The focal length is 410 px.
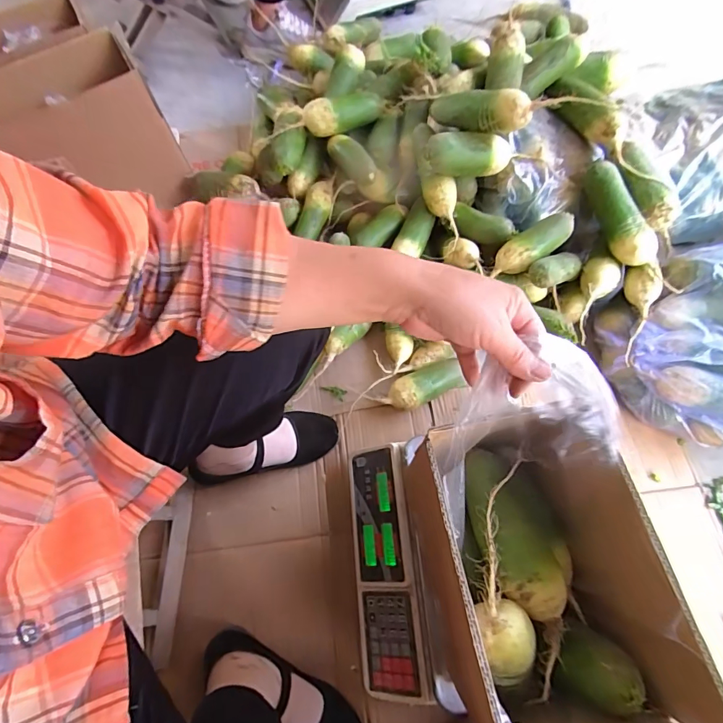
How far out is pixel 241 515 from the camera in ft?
2.193

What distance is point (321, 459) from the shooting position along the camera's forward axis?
27.96 inches

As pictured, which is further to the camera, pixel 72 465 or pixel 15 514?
pixel 72 465

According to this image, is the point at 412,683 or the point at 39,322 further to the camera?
the point at 412,683

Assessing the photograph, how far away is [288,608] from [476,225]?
70.7 centimetres

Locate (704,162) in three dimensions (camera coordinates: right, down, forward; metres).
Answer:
(0.631, -0.365, 0.763)

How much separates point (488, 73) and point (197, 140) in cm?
68.5

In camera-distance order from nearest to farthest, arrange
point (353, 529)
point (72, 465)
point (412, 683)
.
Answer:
point (72, 465) < point (412, 683) < point (353, 529)

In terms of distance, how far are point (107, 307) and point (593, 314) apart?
0.798 metres

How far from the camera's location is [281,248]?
293 millimetres

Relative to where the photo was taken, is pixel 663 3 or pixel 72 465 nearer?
pixel 72 465

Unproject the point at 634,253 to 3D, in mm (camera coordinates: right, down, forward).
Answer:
(458, -182, 696)

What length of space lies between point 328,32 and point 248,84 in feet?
0.796

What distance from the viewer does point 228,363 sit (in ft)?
1.175

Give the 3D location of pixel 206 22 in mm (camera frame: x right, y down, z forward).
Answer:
(-447, -974, 1189)

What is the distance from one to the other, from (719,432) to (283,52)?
4.272ft

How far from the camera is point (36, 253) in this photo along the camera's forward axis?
20.6cm

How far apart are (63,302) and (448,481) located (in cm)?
30.5

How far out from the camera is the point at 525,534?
1.360ft

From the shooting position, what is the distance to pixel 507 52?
0.738 m

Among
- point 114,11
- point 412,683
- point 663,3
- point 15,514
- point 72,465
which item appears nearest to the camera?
point 15,514

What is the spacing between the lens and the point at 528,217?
77.8cm

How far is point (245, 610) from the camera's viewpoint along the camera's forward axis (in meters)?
0.621
